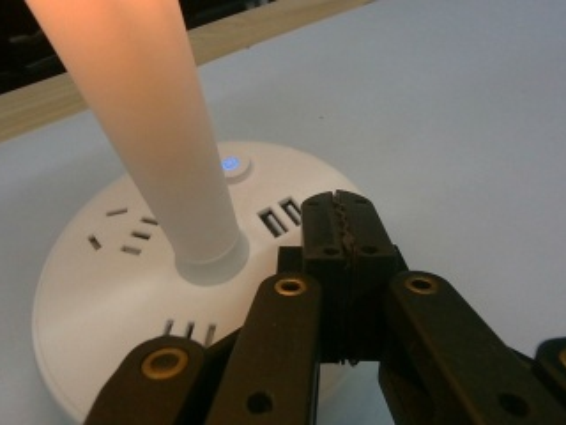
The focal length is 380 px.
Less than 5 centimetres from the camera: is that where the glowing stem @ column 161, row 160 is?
no
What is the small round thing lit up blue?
It looks like a power button.
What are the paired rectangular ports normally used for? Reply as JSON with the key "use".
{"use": "charging devices over USB"}
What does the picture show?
A black robotic gripper is in front of a round white power strip with a glowing column, on a pale tabletop.
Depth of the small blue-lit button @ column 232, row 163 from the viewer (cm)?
~14.9 centimetres
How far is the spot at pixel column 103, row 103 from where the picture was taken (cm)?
~7.3 centimetres
